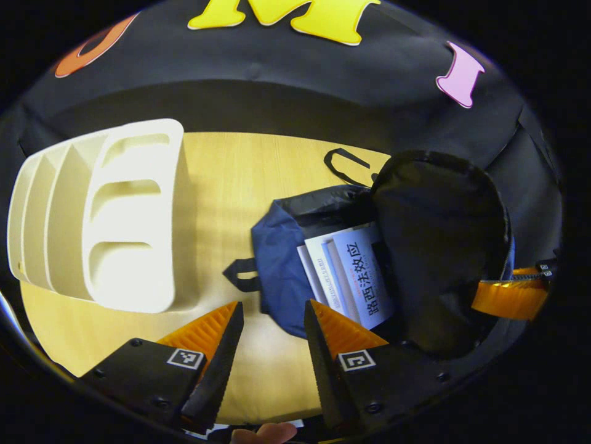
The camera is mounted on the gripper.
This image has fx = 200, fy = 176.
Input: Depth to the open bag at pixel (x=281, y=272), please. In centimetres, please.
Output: It's about 29.8 cm away.
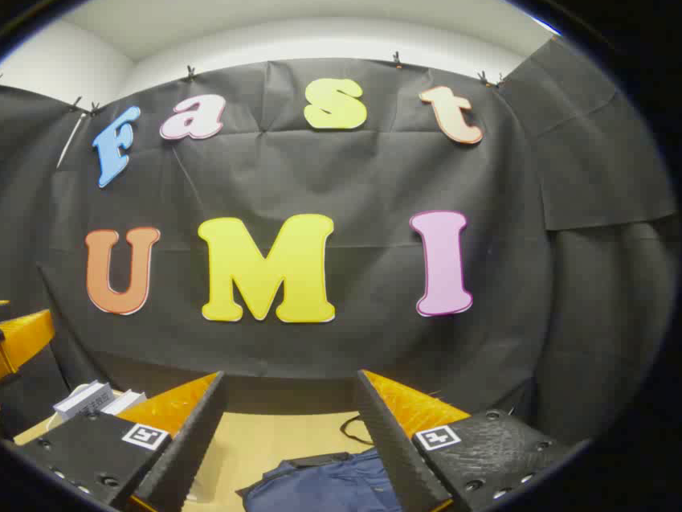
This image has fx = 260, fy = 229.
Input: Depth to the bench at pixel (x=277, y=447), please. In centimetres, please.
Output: It's about 47.1 cm away.
